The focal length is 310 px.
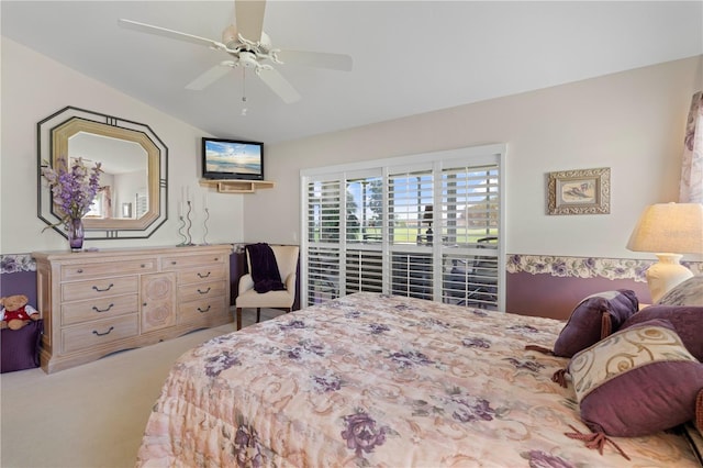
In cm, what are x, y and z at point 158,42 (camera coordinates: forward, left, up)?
(264, 162, 161)

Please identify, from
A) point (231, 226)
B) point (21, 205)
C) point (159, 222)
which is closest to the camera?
point (21, 205)

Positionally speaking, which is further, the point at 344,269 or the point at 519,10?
the point at 344,269

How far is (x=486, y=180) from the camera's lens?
2.95 m

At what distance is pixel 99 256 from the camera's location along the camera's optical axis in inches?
114

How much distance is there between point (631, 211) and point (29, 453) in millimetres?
4185

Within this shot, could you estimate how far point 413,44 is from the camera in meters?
2.36

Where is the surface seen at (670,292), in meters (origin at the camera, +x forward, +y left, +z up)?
(1.45, -1.47, -0.27)

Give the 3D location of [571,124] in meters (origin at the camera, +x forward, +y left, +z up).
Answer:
(2.56, -1.79, 0.89)

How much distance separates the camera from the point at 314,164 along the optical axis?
4.08 meters

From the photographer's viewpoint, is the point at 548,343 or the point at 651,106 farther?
the point at 651,106

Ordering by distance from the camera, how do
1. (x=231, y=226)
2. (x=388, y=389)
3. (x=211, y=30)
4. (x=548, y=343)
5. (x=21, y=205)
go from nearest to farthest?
(x=388, y=389)
(x=548, y=343)
(x=211, y=30)
(x=21, y=205)
(x=231, y=226)

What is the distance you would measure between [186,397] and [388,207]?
2.69m

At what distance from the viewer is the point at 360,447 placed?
0.88 meters

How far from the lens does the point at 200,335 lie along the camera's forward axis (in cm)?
362

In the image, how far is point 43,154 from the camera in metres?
2.99

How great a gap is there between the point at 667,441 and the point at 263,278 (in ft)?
11.8

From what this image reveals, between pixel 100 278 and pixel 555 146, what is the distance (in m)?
4.23

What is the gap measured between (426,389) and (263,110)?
11.1ft

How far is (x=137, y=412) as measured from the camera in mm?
2146

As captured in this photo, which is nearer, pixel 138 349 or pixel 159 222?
pixel 138 349

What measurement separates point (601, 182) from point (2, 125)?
5.05 meters

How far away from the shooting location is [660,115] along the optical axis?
2254 mm
